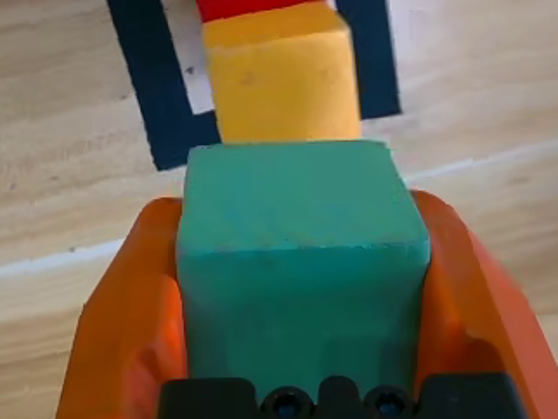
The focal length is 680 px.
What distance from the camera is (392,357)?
123 millimetres

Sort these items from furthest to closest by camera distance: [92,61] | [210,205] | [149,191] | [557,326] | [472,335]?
[557,326], [149,191], [92,61], [210,205], [472,335]

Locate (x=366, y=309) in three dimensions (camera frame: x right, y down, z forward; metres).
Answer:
(0.015, 0.017, 0.118)

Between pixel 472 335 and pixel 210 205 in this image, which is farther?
pixel 210 205

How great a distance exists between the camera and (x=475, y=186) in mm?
296

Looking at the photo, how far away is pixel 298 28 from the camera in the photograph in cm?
18.5

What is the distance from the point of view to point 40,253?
29.0 cm

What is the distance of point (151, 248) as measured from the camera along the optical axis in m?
0.12

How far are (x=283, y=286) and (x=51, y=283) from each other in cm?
21.0

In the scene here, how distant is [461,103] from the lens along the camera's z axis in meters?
0.28

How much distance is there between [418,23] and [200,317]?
18.1 cm

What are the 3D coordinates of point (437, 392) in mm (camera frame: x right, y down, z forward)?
(18, 21, 81)

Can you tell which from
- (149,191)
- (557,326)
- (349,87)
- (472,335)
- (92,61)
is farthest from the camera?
(557,326)

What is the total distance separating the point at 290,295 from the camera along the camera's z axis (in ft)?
0.38

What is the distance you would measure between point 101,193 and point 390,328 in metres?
0.19

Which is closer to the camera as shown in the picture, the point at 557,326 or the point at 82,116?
the point at 82,116

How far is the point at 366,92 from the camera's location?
0.889 ft

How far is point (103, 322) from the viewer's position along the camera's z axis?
105 mm

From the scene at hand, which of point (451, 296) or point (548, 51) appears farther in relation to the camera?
point (548, 51)

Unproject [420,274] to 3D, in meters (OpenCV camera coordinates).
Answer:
(0.024, 0.011, 0.116)

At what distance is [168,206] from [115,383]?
0.159ft

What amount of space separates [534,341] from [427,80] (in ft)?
0.60

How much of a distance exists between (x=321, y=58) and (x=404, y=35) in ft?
0.30
